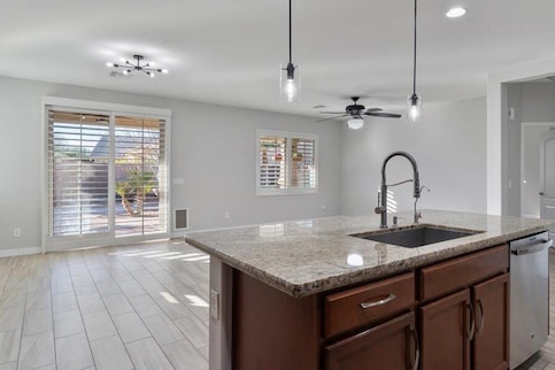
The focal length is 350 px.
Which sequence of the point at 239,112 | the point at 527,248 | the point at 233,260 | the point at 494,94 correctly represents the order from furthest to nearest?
the point at 239,112, the point at 494,94, the point at 527,248, the point at 233,260

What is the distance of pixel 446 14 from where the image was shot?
2.82 m

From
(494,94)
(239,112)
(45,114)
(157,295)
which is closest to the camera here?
(157,295)

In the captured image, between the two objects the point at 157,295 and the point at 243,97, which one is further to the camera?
the point at 243,97

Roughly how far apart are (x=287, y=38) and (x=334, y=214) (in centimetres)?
610

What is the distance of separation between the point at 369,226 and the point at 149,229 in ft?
16.8

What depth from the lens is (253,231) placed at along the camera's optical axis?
2016 mm

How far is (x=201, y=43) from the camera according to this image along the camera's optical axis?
374 centimetres

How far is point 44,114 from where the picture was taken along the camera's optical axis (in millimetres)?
5527

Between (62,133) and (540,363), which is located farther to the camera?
(62,133)

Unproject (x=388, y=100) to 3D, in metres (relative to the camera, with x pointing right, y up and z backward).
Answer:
(2.17, 1.64, -6.51)

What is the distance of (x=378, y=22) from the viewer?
3051mm

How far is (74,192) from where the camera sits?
226 inches

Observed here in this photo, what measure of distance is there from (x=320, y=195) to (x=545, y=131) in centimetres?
490

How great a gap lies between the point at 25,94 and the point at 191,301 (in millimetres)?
4314

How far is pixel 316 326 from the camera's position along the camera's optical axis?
1.15 metres

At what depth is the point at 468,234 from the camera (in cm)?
203

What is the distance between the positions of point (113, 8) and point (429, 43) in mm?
3015

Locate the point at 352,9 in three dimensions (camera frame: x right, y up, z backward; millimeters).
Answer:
(631, 1471, -2821)

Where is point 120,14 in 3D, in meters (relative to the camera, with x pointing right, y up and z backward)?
(-1.36, 1.49, -3.10)

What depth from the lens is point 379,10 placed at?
9.25 ft

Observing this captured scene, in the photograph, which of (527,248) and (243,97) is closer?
(527,248)

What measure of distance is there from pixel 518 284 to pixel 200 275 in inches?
133
